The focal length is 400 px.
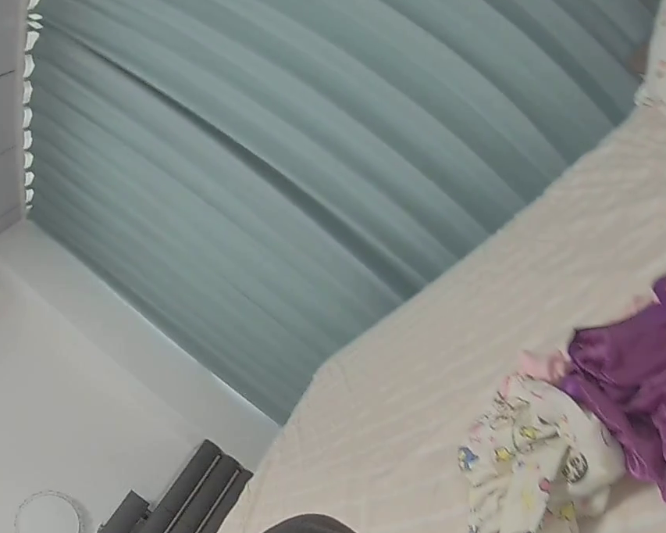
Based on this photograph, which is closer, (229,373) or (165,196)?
(165,196)

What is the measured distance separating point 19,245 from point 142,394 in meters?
1.626

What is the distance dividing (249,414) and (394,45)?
2.668 metres

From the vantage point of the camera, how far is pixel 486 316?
0.935 meters

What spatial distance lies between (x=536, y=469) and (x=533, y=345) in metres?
0.367

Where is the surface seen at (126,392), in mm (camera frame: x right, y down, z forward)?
(-1591, 944, 2758)

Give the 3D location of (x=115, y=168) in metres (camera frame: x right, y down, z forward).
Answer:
(-1.284, -0.644, 2.249)

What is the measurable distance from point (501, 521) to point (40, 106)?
3021mm

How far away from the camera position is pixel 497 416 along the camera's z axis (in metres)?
0.473

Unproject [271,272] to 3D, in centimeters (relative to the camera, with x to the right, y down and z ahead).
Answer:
(-33.9, 2.9, 224.9)

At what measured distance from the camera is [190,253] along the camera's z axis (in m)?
2.419

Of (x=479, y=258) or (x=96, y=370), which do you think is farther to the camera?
(x=96, y=370)

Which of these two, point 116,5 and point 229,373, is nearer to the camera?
point 116,5

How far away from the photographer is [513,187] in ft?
5.063

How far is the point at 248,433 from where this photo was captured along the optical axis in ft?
9.607

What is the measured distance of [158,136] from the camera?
2015 millimetres

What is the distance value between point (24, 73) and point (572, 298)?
298.6cm

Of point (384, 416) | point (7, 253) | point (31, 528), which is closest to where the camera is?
point (384, 416)

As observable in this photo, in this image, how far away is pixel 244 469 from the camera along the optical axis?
8.936 feet

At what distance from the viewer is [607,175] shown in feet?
2.939

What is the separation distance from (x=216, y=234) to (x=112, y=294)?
1346mm

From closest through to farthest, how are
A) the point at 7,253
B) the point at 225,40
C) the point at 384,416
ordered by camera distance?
the point at 384,416, the point at 225,40, the point at 7,253

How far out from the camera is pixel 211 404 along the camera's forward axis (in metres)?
2.883
